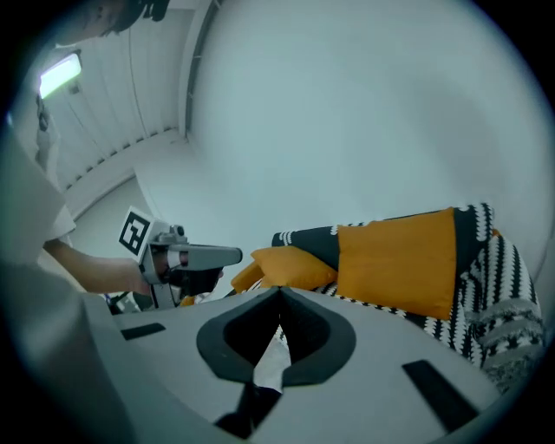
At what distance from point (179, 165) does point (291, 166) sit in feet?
6.230

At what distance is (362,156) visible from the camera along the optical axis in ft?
1.599

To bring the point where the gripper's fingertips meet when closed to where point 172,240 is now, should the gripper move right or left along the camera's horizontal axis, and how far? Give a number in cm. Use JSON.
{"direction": "left", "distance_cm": 15.5}

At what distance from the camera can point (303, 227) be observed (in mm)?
1019

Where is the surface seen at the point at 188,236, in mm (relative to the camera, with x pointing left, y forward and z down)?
(1294, 1650, 199)

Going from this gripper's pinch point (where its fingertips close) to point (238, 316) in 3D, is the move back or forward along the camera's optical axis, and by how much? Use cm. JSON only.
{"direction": "back", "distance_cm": 4.3}

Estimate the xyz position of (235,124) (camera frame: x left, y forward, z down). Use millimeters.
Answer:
(368, 921, -825)

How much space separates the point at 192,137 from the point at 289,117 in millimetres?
1984

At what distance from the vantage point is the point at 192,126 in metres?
1.505

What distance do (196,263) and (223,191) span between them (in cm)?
186.7

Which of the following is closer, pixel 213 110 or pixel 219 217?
pixel 213 110

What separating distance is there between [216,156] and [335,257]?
5.476 ft

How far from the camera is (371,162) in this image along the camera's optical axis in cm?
47.1

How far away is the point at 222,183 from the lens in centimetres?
168.2

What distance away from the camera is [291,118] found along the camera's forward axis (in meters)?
0.614

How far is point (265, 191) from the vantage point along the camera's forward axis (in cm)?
112.0

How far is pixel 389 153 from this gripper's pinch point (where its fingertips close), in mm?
629

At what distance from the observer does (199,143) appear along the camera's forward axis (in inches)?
62.45

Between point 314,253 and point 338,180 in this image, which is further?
point 314,253

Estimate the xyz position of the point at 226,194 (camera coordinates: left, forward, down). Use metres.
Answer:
(0.753, 1.783, -0.398)

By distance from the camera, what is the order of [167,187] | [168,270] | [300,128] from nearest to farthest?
[168,270] → [300,128] → [167,187]

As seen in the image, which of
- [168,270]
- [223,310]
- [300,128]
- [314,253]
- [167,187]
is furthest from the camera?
[167,187]

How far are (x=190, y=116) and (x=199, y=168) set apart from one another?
828 millimetres

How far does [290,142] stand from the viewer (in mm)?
705

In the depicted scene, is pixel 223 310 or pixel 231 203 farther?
pixel 231 203

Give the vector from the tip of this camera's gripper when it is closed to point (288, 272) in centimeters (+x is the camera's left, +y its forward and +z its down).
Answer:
(-5.3, 52.8, 20.1)

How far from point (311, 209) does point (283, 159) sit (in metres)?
0.386
